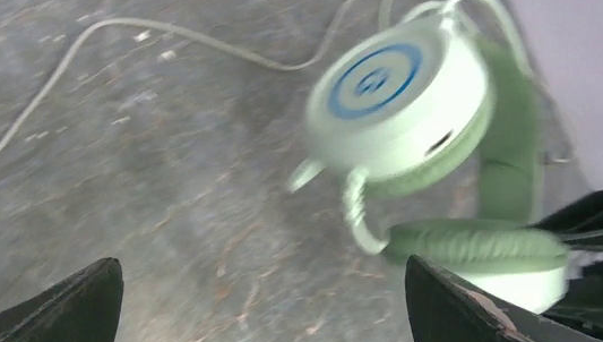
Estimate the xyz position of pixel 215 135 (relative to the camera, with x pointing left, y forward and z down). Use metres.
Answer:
(0.073, 0.412, -0.030)

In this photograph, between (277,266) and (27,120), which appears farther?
(277,266)

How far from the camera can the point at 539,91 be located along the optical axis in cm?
76.2

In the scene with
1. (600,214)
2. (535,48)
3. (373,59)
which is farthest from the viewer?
(535,48)

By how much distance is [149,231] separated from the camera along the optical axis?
0.36 m

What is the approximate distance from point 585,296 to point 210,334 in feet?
0.82

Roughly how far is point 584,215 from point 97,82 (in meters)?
0.34

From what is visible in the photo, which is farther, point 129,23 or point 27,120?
point 129,23

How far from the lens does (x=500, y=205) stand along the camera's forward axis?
1.178ft

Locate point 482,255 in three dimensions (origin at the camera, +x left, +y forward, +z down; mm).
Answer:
(-90, 248, 42)

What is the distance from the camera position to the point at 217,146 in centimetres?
41.0

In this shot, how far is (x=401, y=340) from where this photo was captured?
1.544 feet

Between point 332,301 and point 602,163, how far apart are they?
56.1cm

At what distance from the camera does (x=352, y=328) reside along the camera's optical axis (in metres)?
0.44

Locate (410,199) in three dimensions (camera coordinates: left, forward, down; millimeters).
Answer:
(-114, 528, 31)

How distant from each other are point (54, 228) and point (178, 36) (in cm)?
19.1

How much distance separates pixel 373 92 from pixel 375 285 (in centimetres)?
27.0

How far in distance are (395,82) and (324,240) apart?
0.761 feet

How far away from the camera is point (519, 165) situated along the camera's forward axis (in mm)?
368

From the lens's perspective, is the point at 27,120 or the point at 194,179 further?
the point at 194,179

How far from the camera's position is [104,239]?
1.100 feet

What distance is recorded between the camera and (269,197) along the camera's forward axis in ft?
1.40

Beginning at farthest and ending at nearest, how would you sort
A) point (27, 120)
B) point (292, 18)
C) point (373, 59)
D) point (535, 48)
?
point (535, 48)
point (292, 18)
point (27, 120)
point (373, 59)
